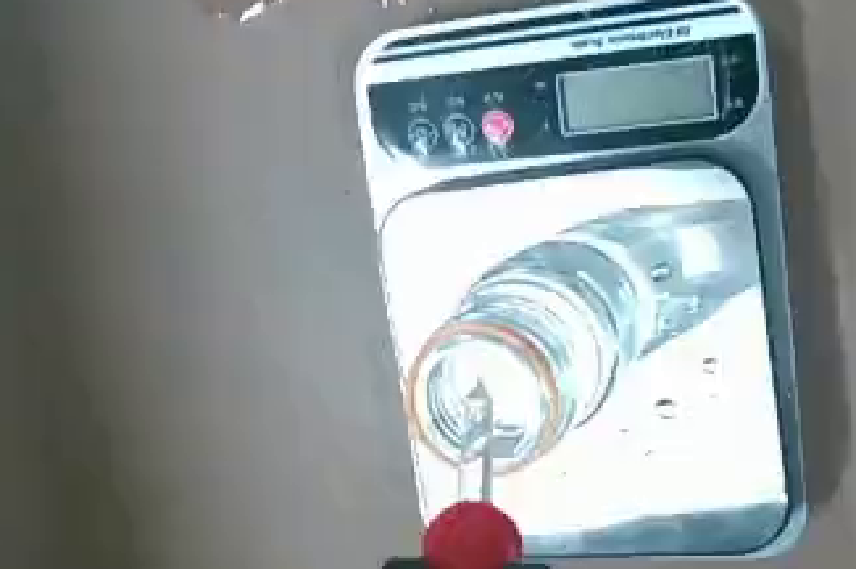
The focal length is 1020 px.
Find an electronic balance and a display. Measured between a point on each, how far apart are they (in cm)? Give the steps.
Electronic balance: at (572, 185), depth ≈ 35.3 cm
Display: at (657, 93), depth ≈ 34.7 cm
Gap in the image plane ≈ 4.2 cm
Depth gap = 35.3 − 34.7 = 0.6 cm
Straight-line distance = √(gap in the image plane² + depth gap²) = √(4.2² + 0.6²) = 4.2 cm
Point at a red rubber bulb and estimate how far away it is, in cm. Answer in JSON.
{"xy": [475, 538], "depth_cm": 15.4}
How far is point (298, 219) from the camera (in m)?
0.416
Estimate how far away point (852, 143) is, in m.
0.354
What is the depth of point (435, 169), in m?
0.372
